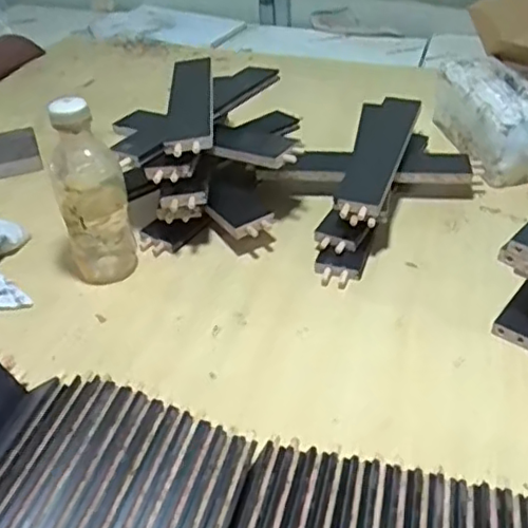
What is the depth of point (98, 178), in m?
0.69
